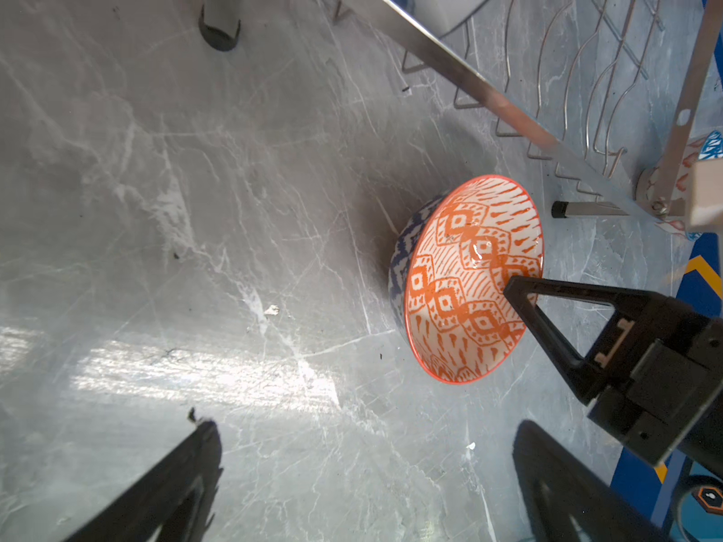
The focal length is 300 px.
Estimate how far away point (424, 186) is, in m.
0.214
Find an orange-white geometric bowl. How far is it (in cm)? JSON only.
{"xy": [481, 238], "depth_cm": 21.6}
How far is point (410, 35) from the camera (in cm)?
9.8
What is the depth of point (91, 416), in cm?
14.0
